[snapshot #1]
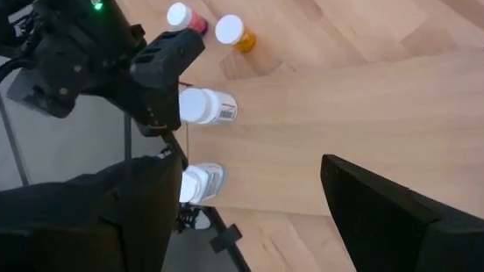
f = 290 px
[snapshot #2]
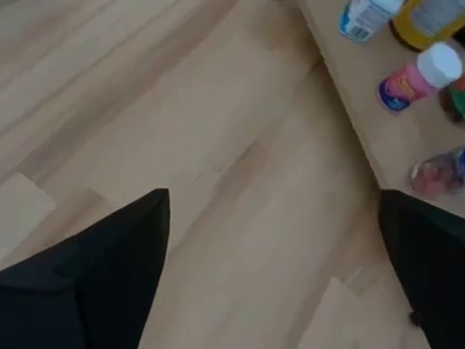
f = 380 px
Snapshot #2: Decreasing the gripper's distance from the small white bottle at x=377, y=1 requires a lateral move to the right.
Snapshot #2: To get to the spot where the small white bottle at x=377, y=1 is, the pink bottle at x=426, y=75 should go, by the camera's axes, 3.7 cm to the left, 7.7 cm up and 2.5 cm forward.
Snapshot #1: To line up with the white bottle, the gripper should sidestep left.
